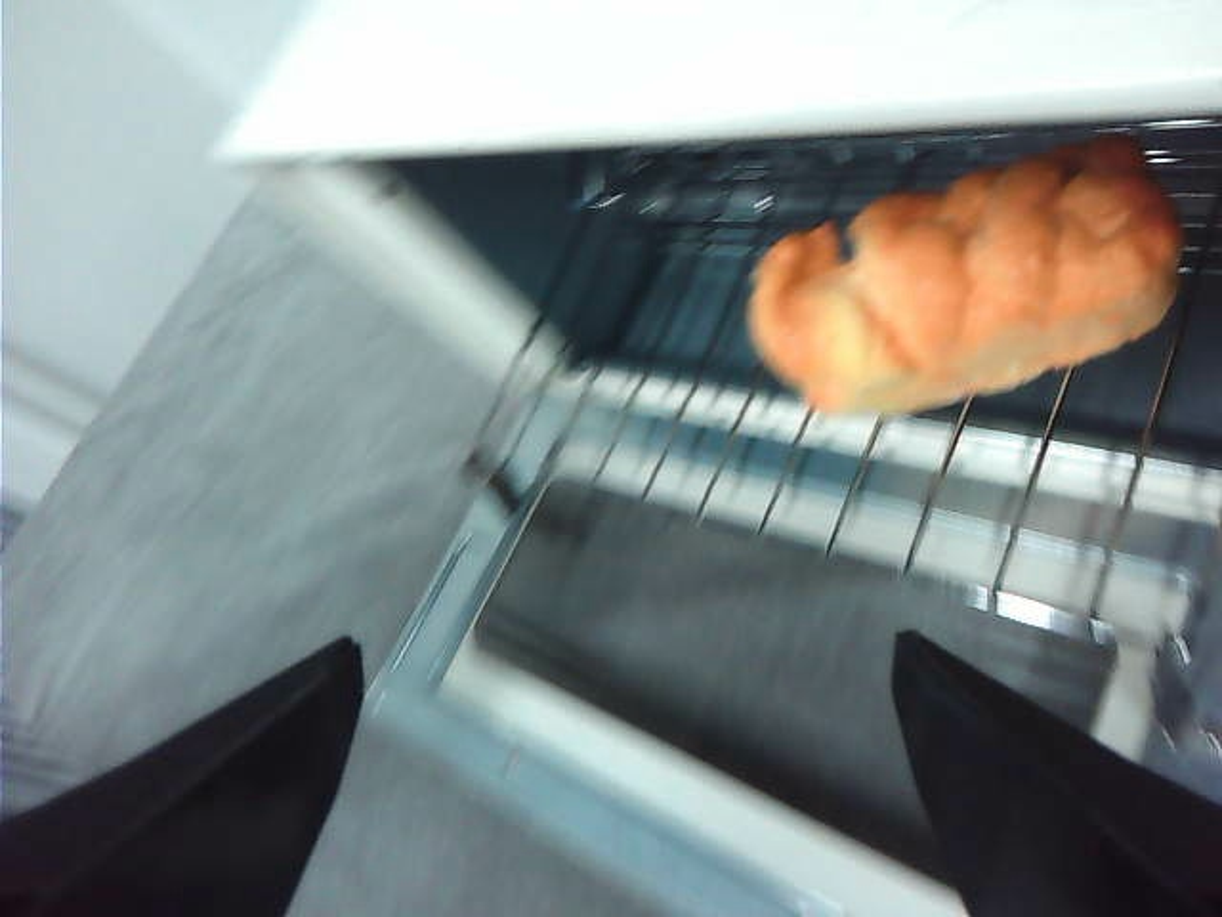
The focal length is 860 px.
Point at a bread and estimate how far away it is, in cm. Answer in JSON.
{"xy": [1003, 277], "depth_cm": 20.5}
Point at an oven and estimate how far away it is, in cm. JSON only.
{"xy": [642, 650], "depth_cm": 35.5}
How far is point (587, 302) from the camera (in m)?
0.386
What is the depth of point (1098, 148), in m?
0.208
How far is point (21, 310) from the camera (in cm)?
125.1
